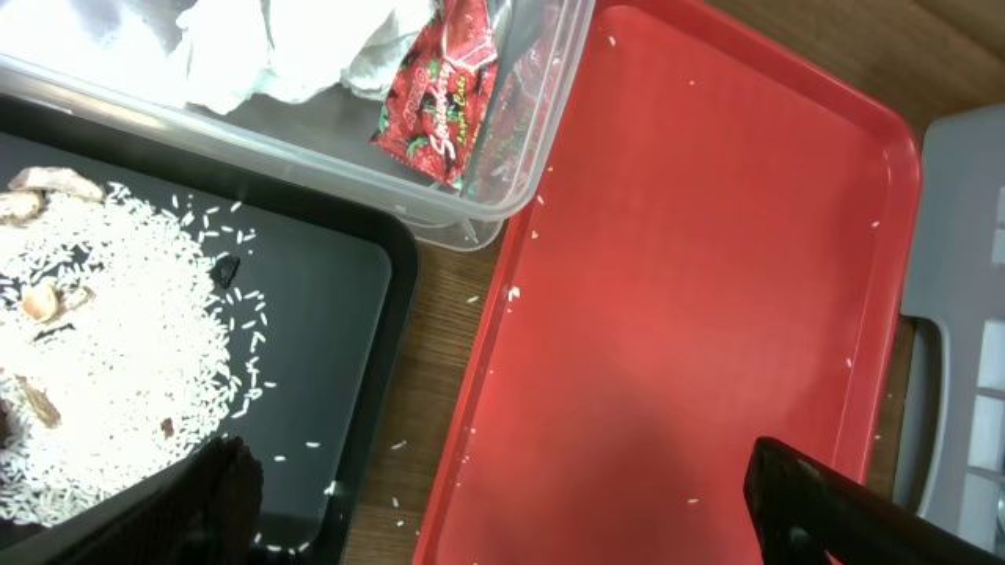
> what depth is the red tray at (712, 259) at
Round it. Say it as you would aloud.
thirty-four centimetres
